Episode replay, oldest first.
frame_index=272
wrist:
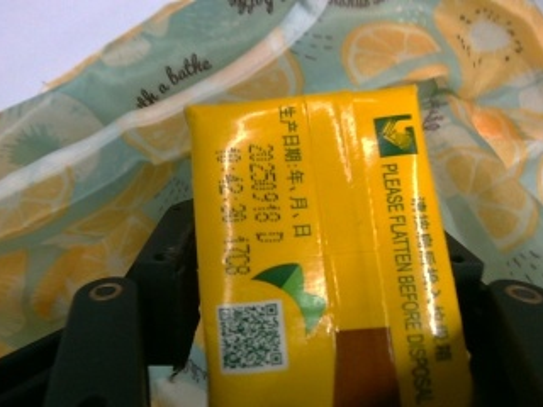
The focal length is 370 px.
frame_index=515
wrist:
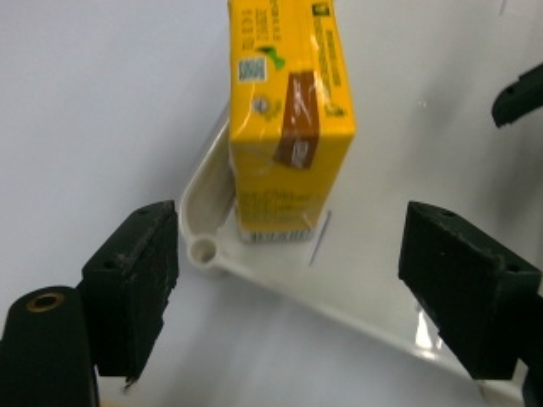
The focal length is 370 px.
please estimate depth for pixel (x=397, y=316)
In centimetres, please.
20.3 cm

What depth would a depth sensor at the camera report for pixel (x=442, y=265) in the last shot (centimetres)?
8.6 cm

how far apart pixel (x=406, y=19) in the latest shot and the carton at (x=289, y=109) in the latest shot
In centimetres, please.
21.8 cm

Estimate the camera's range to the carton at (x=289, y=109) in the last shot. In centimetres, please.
11.9 cm

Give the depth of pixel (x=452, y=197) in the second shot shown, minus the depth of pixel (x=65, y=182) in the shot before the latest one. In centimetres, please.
13.2 cm

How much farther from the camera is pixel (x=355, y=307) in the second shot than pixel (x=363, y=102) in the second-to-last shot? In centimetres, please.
14.4 cm

